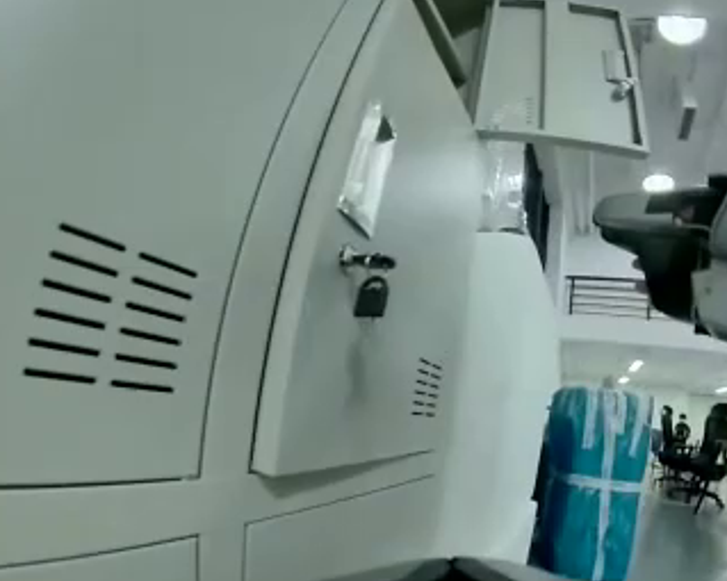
farther item, the point at (459,151) vs the point at (491,85)	the point at (491,85)
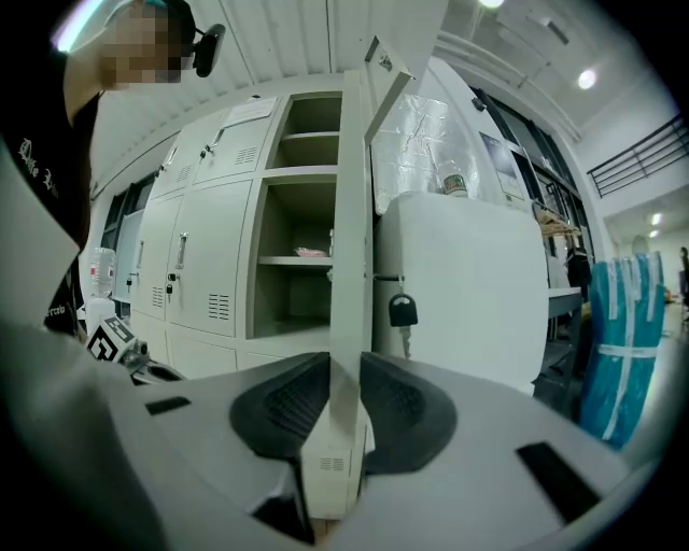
farther item, the point at (345,169) vs the point at (253,323)	the point at (253,323)
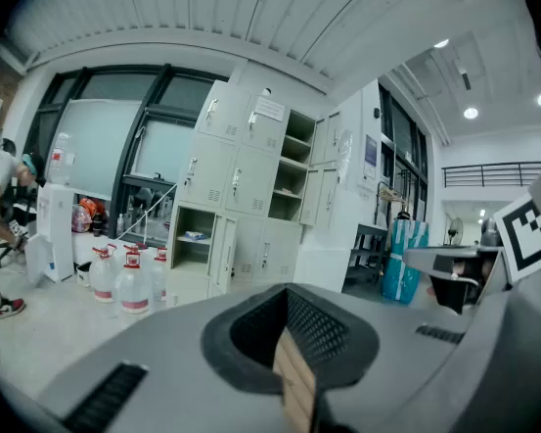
farther item, the point at (253,97) vs the point at (320,308)	the point at (253,97)
